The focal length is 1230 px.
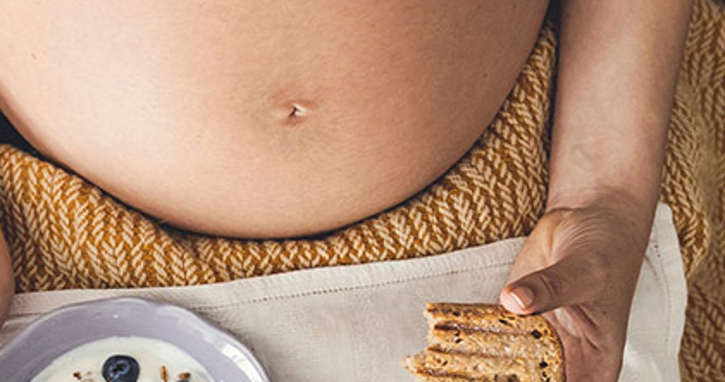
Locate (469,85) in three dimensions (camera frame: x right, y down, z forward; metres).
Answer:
(0.08, -0.08, 0.91)

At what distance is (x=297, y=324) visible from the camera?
881 millimetres

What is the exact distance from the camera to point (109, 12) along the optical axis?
0.83 metres

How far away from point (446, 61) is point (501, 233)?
5.7 inches

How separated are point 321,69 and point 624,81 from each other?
255mm

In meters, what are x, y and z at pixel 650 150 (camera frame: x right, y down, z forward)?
(0.22, -0.03, 0.96)

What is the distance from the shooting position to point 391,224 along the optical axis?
93cm

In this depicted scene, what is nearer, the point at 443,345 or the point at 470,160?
the point at 443,345

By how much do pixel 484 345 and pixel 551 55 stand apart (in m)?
0.29

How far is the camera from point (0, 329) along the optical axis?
0.84 m

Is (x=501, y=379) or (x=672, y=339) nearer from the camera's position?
(x=501, y=379)

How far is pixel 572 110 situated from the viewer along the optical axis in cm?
97

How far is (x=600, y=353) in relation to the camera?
870 mm

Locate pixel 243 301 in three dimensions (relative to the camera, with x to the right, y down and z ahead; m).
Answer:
(-0.09, 0.08, 0.88)

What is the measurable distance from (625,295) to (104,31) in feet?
1.36

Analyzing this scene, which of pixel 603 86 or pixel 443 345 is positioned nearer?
pixel 443 345

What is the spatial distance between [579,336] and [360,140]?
0.21 metres

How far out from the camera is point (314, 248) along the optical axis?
0.92 metres

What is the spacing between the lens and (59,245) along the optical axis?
0.88 m

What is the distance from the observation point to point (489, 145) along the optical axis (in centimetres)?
95

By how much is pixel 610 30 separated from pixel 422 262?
24 centimetres
